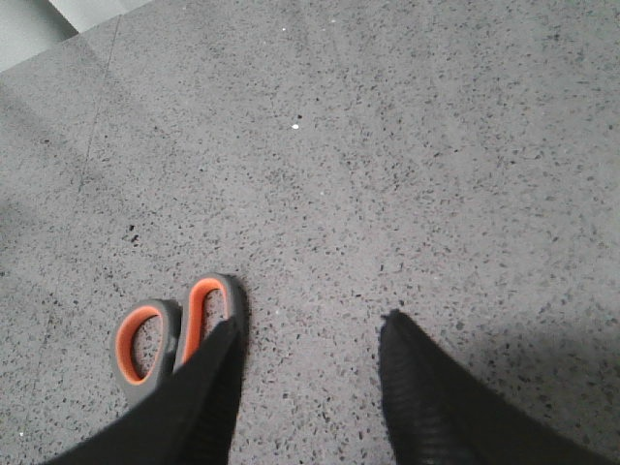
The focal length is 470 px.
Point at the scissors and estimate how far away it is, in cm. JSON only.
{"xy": [181, 324], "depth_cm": 24.8}
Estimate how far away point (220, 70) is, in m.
0.381
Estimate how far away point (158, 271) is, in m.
0.287
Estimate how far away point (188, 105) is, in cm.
37.2
